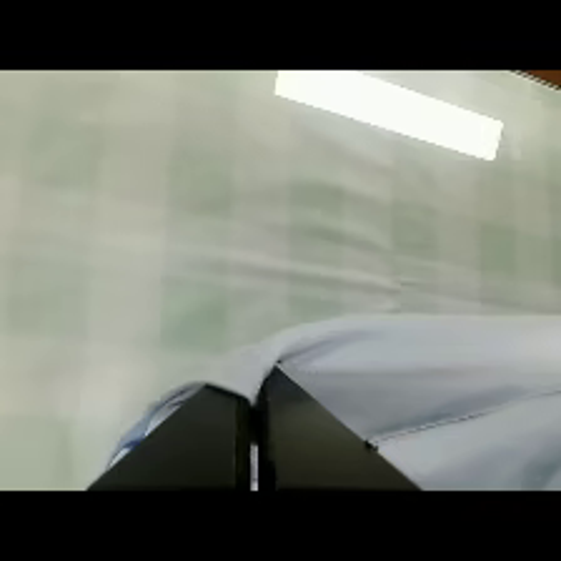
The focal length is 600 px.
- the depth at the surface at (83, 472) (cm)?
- Roughly 29.3cm.
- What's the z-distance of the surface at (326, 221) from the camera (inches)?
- It's roughly 15.0in from the lens.
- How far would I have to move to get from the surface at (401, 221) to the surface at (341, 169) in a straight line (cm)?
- That's roughly 5.6cm.
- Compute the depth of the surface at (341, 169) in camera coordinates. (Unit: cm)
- Roughly 39.4cm from the viewpoint.
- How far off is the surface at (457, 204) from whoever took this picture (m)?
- About 0.433m.
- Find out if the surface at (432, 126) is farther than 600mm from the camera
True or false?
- false
